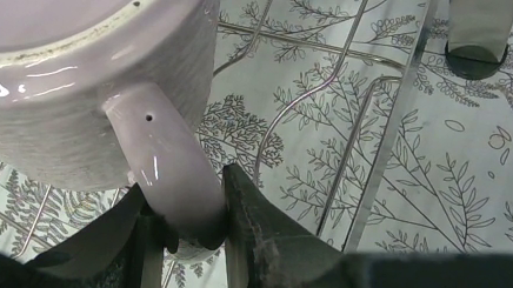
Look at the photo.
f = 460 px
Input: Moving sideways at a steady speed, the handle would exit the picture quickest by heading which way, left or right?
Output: left
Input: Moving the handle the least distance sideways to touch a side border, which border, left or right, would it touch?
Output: left
